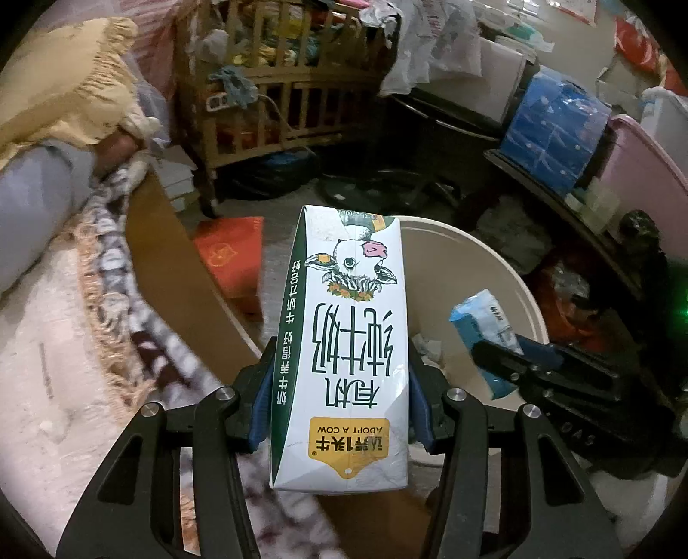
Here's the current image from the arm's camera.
Camera-wise, the point at (222, 359) or the point at (281, 446), which is closer? the point at (281, 446)
the bin seen at (530, 303) or the milk carton seen at (348, 344) nearer to camera the milk carton
What's nearer the camera in this picture, the point at (318, 73) or the point at (126, 306)? the point at (126, 306)
Which is further into the scene, the point at (443, 416) or the point at (306, 152)? the point at (306, 152)
Quick one: depth of the point at (440, 91)? about 79.2 centimetres
Based on this photo, what's the distance between the point at (126, 306) and the milk carton seen at (348, 344)? about 19.2 centimetres
If you measured straight from the point at (306, 152) to the bin seen at (530, 303) with a ruler, what would you get? about 99.9 centimetres
